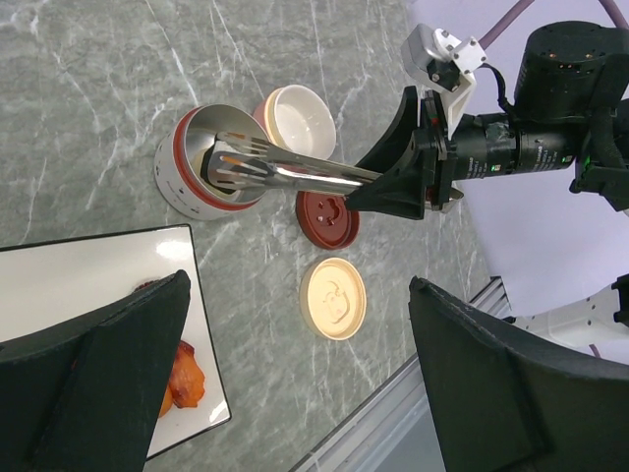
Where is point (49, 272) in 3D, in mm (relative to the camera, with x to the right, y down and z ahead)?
(-230, 30, 331)

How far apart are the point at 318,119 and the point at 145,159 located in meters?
0.252

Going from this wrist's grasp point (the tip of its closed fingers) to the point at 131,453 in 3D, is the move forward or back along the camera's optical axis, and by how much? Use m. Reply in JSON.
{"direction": "back", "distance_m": 0.045}

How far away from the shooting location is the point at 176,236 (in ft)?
1.318

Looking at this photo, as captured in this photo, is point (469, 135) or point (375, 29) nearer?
point (469, 135)

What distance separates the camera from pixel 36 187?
34.8 centimetres

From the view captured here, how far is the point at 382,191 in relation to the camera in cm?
37.1

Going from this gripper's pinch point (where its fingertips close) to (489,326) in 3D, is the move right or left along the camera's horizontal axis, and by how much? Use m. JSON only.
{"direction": "right", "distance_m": 0.049}

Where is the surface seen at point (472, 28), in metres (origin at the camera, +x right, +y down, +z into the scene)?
(0.359, -0.476, 0.861)

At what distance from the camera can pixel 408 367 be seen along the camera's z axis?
0.660 meters

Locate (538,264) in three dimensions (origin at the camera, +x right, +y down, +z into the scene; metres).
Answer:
(0.531, 0.060, 0.901)

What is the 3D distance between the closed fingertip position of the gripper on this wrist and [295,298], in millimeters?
381

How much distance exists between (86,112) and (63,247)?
0.144m

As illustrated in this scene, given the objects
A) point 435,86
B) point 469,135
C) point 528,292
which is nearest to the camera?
point 435,86

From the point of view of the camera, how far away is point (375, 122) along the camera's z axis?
72.5 centimetres

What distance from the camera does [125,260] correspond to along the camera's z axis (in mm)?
372

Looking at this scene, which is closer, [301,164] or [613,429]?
[613,429]

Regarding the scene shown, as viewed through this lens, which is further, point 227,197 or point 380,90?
point 380,90

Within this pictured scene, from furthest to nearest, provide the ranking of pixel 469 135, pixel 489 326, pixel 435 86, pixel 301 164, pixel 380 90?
1. pixel 380 90
2. pixel 301 164
3. pixel 469 135
4. pixel 435 86
5. pixel 489 326

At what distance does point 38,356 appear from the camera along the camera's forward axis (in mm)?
71

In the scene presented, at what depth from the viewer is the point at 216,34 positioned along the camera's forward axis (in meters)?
0.513

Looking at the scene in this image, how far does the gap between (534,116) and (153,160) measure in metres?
0.374

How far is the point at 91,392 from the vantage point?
0.280ft

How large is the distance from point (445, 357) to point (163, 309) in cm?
8.8

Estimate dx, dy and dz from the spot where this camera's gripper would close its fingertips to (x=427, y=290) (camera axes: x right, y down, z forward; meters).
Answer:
(0.044, 0.000, -0.022)

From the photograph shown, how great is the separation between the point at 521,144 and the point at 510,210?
2.153ft

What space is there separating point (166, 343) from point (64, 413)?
51 millimetres
